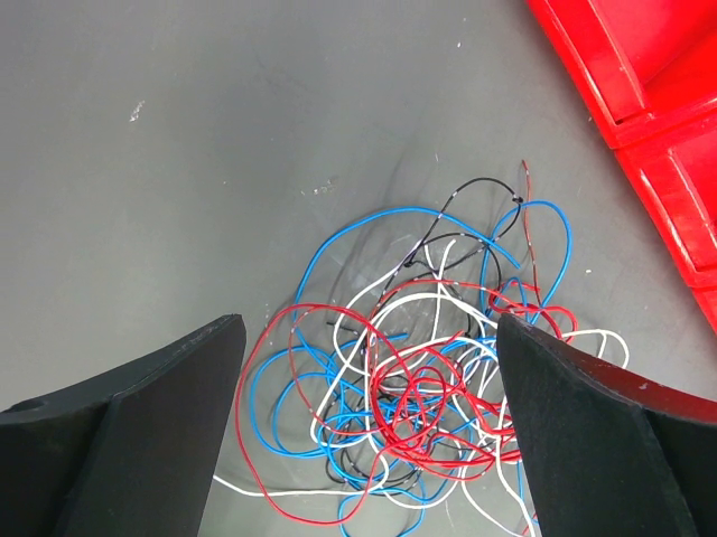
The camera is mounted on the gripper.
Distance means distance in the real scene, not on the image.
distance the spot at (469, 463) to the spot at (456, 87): 0.245 m
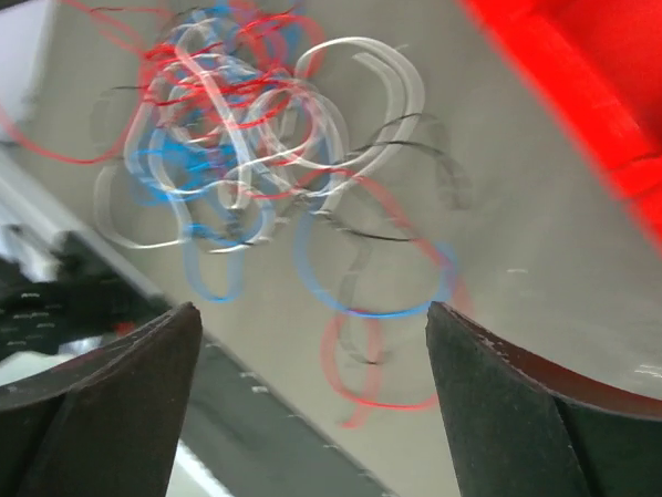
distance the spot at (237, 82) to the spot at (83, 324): 0.261 m
